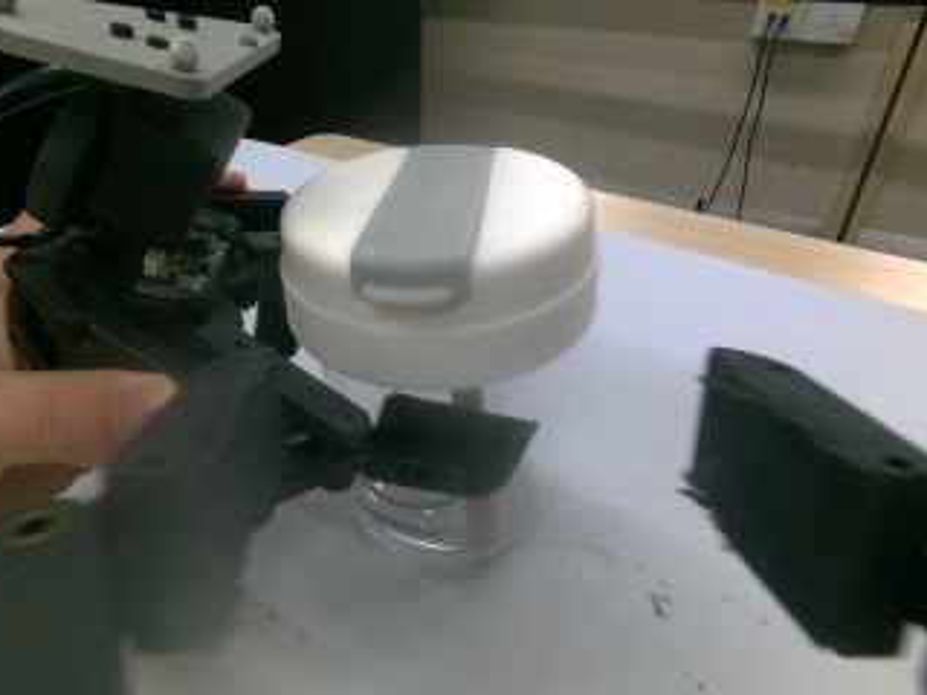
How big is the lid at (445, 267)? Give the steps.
True size ~ 7.3 cm
Edges: (282, 267), (595, 267)
Size in the image = 595 - 282 = 313 px
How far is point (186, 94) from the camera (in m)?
0.11
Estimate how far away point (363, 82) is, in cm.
123.8
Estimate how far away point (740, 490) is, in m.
0.09
